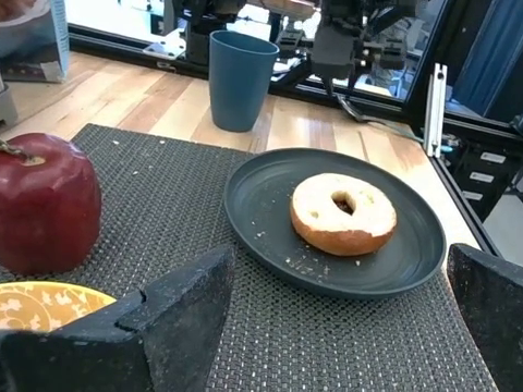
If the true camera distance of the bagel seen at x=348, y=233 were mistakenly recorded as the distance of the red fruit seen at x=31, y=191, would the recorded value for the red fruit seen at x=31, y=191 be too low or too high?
Too high.
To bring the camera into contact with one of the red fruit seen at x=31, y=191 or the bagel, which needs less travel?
The red fruit.
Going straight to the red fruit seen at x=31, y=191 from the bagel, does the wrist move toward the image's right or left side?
Left.
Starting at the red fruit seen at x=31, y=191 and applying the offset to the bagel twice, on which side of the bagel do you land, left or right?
Right.
